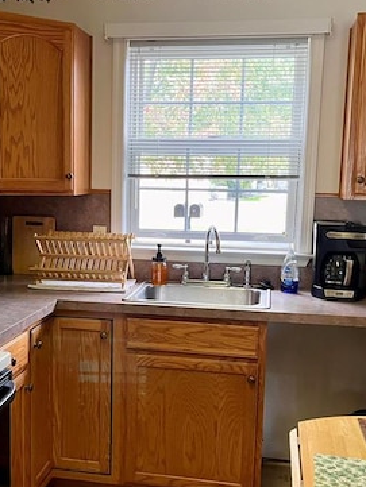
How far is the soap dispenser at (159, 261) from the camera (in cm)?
313.7
